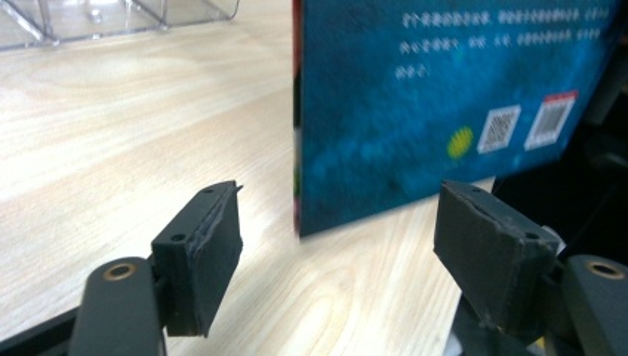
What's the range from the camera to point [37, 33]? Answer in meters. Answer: 0.192m
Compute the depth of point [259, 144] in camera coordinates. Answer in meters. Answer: 0.211m
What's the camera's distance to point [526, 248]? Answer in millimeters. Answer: 63mm
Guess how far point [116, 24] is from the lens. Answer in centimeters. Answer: 23.0cm
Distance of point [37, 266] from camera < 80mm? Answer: no
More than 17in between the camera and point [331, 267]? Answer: no
